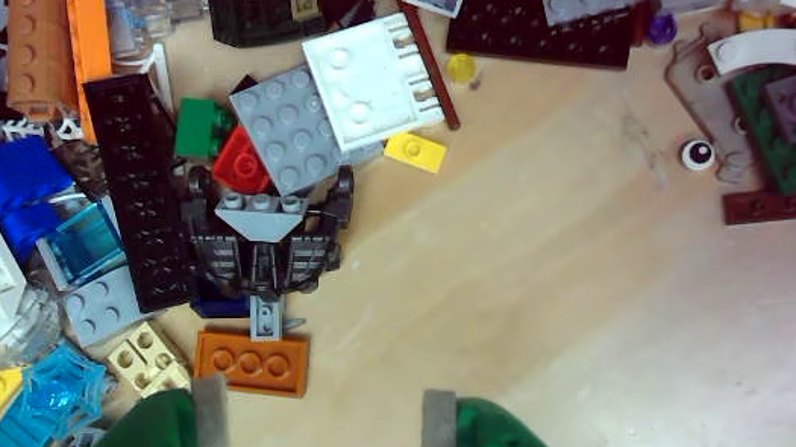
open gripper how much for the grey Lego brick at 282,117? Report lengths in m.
About 0.028 m.
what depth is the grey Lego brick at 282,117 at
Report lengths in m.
About 0.188 m.
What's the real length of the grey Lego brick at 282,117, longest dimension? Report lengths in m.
About 0.040 m.
